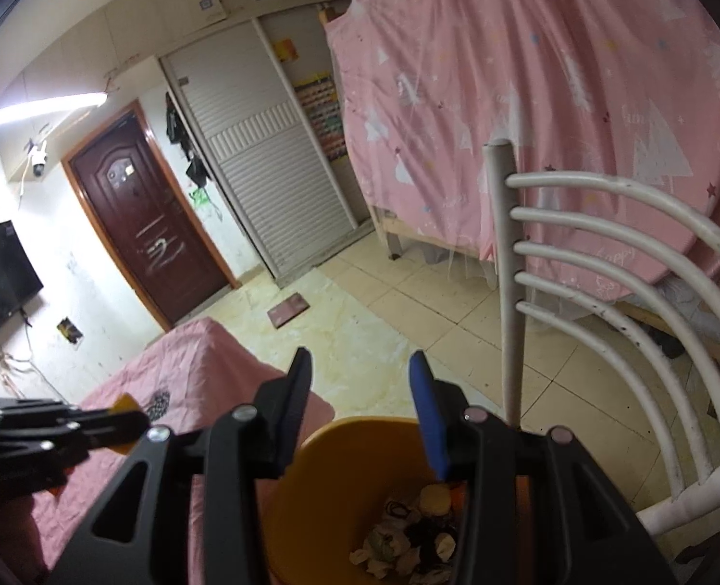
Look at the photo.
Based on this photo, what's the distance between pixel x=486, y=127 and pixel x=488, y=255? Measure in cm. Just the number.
47.1
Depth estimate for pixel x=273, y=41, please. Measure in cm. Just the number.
151.8
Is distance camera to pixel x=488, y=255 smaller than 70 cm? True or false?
false
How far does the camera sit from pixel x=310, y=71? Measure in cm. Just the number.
175.0
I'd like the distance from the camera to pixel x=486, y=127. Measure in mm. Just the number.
812
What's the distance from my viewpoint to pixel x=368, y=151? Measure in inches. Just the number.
55.9
